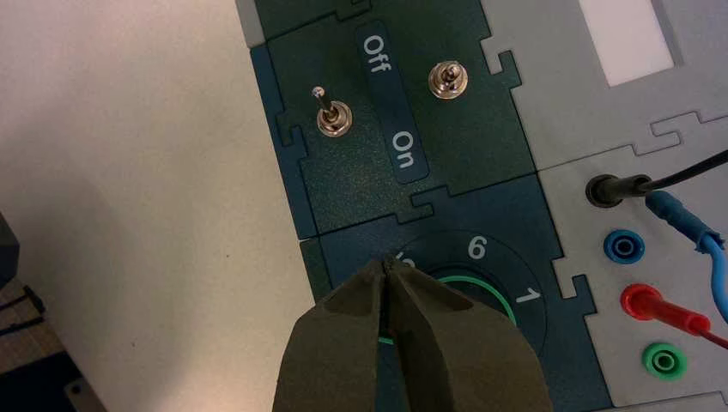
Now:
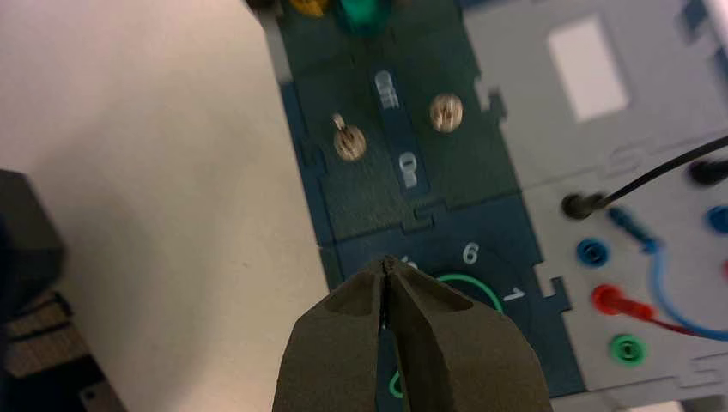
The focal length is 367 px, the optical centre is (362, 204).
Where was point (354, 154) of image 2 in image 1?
[339, 131]
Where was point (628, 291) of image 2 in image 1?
[666, 293]
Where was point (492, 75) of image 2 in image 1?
[503, 34]
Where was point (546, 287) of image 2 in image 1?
[566, 287]
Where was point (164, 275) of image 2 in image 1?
[140, 267]
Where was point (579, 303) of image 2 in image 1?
[605, 306]
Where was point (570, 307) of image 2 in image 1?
[595, 310]
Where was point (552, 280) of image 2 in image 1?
[574, 278]
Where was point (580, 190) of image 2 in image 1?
[611, 172]
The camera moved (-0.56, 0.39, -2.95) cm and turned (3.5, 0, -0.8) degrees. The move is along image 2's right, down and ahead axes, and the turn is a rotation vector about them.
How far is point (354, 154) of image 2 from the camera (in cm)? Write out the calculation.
Match in image 1: (339, 131)
Lens distortion: small
Corrected for the turn = (339, 131) rotated by (-3.5, 0, 0.8) degrees = (340, 154)
Disparity in x = 340 - 354 = -14 px
Pixels from centre = 340 - 362 = -22 px
Depth = (focal length * move right - pixels from centre * move ahead) / disparity = (367 * (-0.56) - (-22) * (-2.95)) / (-14) = (-205.52 - 64.9) / (-14) = -270.42 / (-14) = 19.3 cm
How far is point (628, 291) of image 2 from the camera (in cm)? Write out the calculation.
Match in image 1: (666, 293)
Lens distortion: small
Corrected for the turn = (666, 293) rotated by (-3.5, 0, 0.8) degrees = (670, 321)
Disparity in x = 670 - 628 = 42 px
Pixels from centre = 670 - 362 = 308 px
Depth = (focal length * move right - pixels from centre * move ahead) / disparity = (367 * (-0.56) - 308 * (-2.95)) / 42 = (-205.52 - (-908.6)) / 42 = 703.08 / 42 = 16.7 cm
